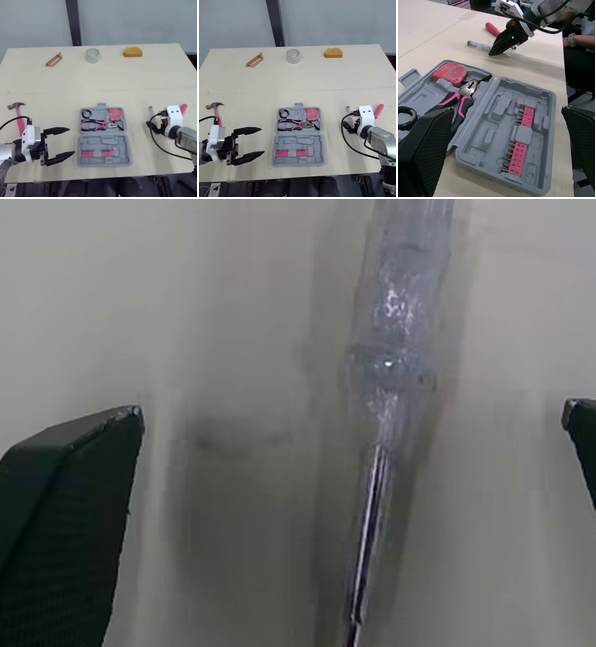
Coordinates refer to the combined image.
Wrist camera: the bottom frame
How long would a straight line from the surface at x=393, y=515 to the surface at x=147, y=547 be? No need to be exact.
about 4cm
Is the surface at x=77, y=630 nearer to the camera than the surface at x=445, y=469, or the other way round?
the surface at x=77, y=630
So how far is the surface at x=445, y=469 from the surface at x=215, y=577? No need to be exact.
about 4cm
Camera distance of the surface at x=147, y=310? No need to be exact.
about 11cm
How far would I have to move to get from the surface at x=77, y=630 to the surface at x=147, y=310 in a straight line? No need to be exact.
about 6cm
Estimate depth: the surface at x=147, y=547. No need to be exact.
about 11cm
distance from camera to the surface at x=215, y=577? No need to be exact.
about 10cm
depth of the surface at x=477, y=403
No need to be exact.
about 11cm
